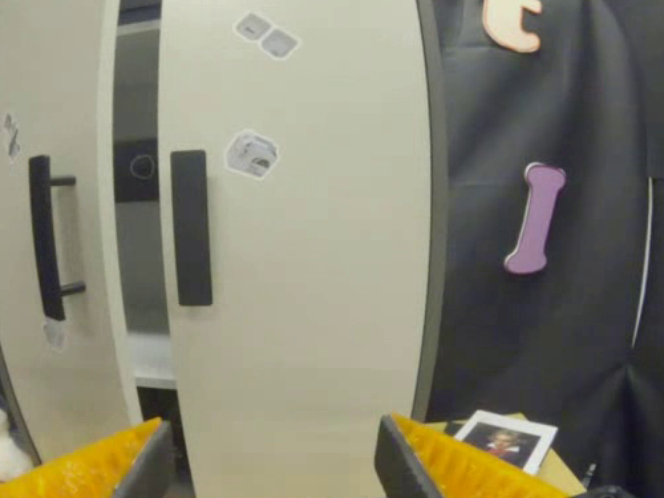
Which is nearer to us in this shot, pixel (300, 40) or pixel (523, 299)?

pixel (300, 40)

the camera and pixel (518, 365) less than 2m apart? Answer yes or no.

Yes.

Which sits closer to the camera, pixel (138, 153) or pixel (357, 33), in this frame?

pixel (357, 33)

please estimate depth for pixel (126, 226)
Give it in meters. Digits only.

0.661

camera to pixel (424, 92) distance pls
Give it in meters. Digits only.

0.373

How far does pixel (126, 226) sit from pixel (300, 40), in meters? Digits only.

0.486

